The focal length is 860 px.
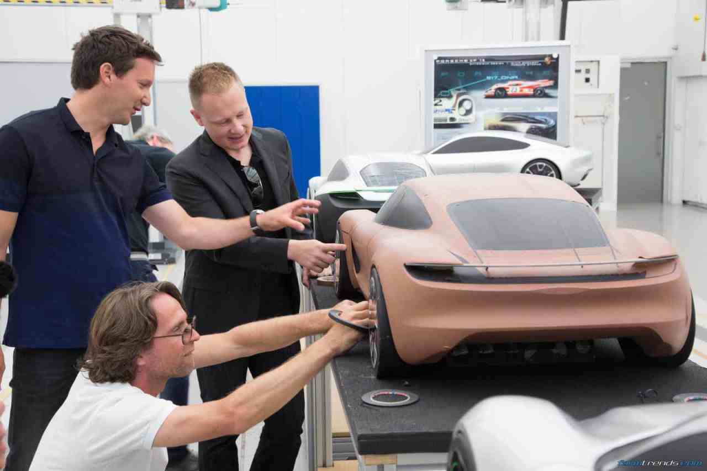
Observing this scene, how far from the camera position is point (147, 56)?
280cm

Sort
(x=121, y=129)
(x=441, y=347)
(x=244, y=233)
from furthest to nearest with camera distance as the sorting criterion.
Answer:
1. (x=121, y=129)
2. (x=244, y=233)
3. (x=441, y=347)

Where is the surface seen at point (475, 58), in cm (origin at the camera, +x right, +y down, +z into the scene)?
(167, -242, 1184)

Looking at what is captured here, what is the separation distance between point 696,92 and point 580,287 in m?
15.8

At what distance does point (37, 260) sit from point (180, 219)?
55cm

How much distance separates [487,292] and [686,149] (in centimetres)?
1625

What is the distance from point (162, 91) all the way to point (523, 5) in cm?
563

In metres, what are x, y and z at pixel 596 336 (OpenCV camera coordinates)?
(0.63, 0.26, 2.26)

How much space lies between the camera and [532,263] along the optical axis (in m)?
2.23

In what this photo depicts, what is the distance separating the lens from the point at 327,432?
435 centimetres

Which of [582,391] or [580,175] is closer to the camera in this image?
[582,391]

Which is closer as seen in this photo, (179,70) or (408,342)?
(408,342)

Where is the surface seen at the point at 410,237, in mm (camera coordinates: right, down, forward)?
(162, 6, 2453)

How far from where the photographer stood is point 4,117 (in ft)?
37.7

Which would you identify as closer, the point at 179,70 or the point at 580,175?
the point at 580,175

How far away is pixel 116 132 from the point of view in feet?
9.65

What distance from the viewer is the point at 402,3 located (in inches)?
600

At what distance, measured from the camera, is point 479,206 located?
8.14ft

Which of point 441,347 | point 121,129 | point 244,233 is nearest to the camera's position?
point 441,347

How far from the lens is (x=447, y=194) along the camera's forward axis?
2.59 meters

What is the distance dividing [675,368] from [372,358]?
850mm

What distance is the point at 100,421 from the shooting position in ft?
6.46

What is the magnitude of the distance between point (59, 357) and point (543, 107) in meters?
10.0
